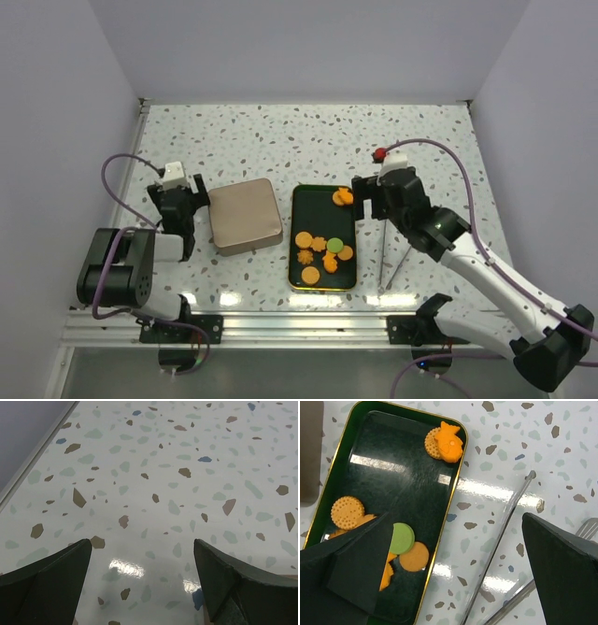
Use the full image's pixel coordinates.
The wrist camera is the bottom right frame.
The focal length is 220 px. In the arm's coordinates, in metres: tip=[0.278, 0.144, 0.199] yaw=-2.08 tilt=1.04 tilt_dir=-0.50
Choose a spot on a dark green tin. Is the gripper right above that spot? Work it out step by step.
Dark green tin: at (395, 448)
Where the gripper would land: (460, 524)
Gap right in the image ≈ -0.101 m
Gap up in the image ≈ 0.114 m
Image right, in the arm's axes = (cos(yaw), sin(yaw)) = (cos(-2.08), sin(-2.08)) = (-0.487, -0.873)
Image up, in the arm's axes = (-sin(yaw), cos(yaw)) = (0.873, -0.487)
Move = gap right × image right + gap up × image up = -0.101 × (-0.487, -0.873) + 0.114 × (0.873, -0.487) = (0.149, 0.033) m
New position = tip + move = (0.278, 0.144) + (0.149, 0.033) = (0.427, 0.177) m
Length of the move = √(0.149² + 0.033²) = 0.153 m
Lined up (within 0.02 m)? 0.153 ≥ 0.02, so no
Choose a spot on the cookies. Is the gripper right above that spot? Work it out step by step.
Cookies: at (347, 512)
Where the gripper would land: (460, 524)
Gap right in the image ≈ -0.162 m
Gap up in the image ≈ 0.016 m
Image right, in the arm's axes = (cos(yaw), sin(yaw)) = (cos(-2.08), sin(-2.08)) = (-0.487, -0.873)
Image up, in the arm's axes = (-sin(yaw), cos(yaw)) = (0.873, -0.487)
Move = gap right × image right + gap up × image up = -0.162 × (-0.487, -0.873) + 0.016 × (0.873, -0.487) = (0.093, 0.134) m
New position = tip + move = (0.278, 0.144) + (0.093, 0.134) = (0.371, 0.278) m
Length of the move = √(0.093² + 0.134²) = 0.163 m
Lined up (within 0.02 m)? 0.163 ≥ 0.02, so no
